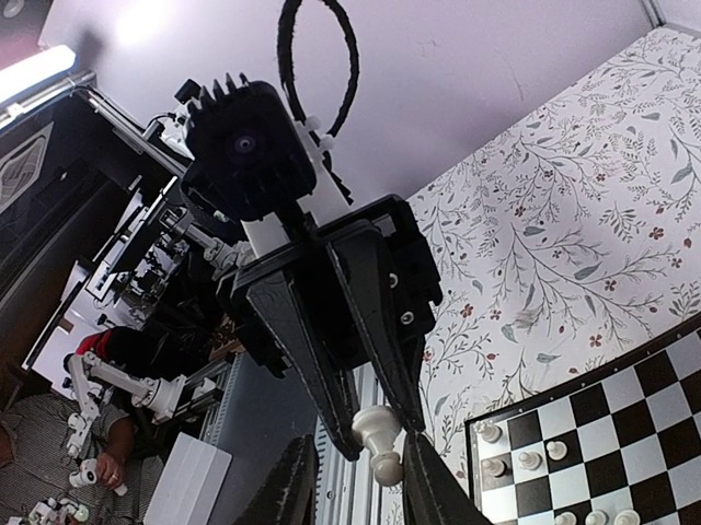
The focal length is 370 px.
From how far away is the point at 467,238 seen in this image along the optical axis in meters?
0.538

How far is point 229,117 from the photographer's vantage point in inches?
4.47

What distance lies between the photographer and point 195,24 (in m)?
0.585

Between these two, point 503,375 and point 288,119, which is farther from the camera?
point 503,375

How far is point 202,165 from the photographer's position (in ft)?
0.400

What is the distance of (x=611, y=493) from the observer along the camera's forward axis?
0.630 feet

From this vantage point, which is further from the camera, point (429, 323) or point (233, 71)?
point (233, 71)

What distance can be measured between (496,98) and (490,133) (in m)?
0.075

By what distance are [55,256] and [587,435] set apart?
270.7 centimetres

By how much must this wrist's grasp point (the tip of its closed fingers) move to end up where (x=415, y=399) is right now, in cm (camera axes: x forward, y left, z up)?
(2.1, -1.9, 0.7)

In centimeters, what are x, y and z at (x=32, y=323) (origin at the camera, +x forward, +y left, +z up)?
(167.7, 195.7, -38.8)

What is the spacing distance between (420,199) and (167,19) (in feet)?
2.083

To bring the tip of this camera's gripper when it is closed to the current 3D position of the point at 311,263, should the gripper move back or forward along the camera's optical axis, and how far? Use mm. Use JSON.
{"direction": "forward", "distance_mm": 72}

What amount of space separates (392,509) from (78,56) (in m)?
1.048

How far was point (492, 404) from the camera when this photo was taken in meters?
0.344

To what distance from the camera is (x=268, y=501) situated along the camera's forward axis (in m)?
0.062

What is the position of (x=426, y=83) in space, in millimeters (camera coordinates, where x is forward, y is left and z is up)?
(647, -141, 335)

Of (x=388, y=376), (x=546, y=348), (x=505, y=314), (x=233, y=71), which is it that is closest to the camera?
(x=388, y=376)

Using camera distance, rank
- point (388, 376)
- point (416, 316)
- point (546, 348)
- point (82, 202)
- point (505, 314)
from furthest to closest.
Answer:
point (82, 202), point (505, 314), point (546, 348), point (416, 316), point (388, 376)

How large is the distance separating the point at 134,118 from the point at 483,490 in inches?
37.36

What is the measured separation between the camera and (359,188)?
2.703 feet

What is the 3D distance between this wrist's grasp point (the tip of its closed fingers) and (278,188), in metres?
0.096

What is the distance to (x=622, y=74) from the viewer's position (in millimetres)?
461

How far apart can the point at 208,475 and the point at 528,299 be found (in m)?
0.629

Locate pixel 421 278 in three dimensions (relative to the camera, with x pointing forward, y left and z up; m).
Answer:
(0.182, -0.034, -0.009)

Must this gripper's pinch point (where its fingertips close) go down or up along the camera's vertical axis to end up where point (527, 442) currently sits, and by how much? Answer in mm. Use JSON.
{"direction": "down", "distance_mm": 107}
